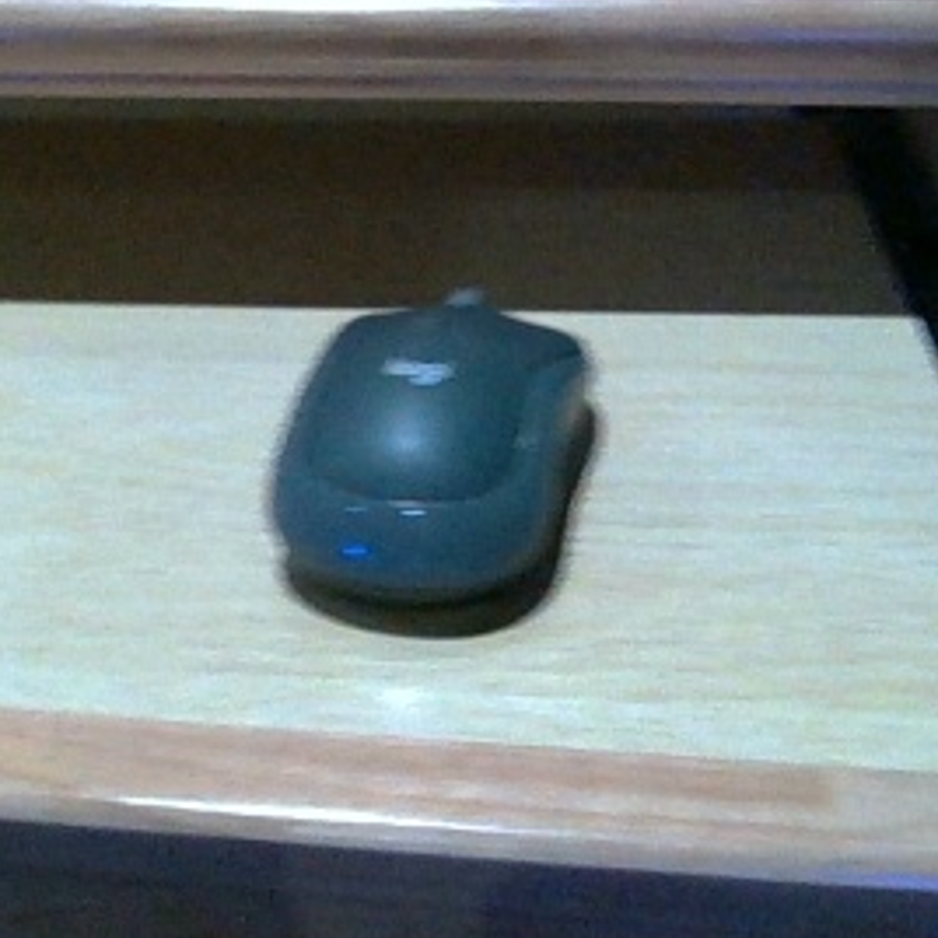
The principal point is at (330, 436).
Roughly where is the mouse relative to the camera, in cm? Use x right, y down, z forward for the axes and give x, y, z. (1.9, 0.2, 25.8)
